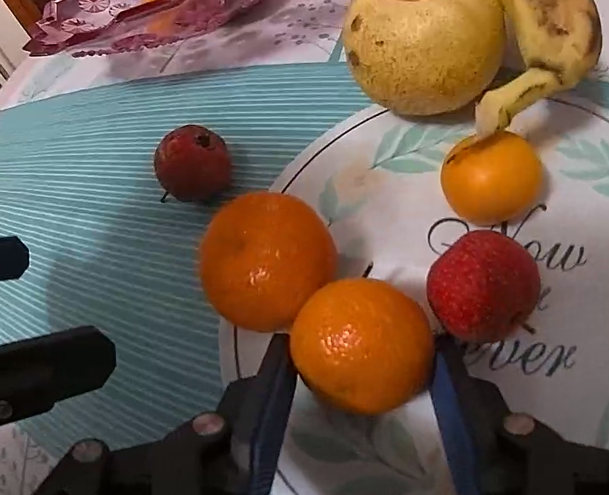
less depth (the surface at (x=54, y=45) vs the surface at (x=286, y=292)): The surface at (x=286, y=292).
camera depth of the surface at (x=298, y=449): 12.4 cm.
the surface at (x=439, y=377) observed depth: 10.0 cm.
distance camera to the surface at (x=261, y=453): 7.7 cm.
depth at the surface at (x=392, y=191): 15.7 cm.
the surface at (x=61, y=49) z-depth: 18.0 cm.
